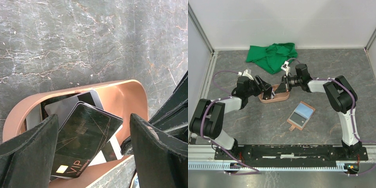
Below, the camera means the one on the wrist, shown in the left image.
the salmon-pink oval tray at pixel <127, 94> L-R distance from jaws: Right by 5 centimetres
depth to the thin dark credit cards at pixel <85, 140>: 16 centimetres
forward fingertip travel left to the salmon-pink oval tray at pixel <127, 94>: 9 centimetres
